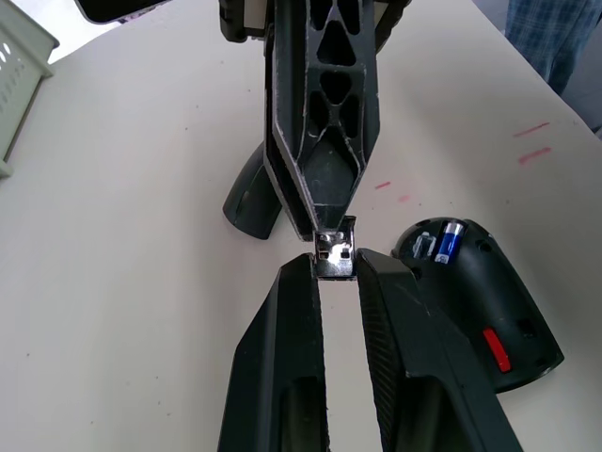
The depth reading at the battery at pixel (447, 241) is 0.212 meters.
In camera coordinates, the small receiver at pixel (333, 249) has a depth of 0.100 meters.
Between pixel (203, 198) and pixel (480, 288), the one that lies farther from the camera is pixel (203, 198).
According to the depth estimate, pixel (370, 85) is 0.092 meters from the camera.
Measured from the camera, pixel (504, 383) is 0.178 meters away.
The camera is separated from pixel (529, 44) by 0.739 meters.
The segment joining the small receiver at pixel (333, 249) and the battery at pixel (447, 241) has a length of 0.135 meters.
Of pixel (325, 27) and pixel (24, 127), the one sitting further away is pixel (24, 127).
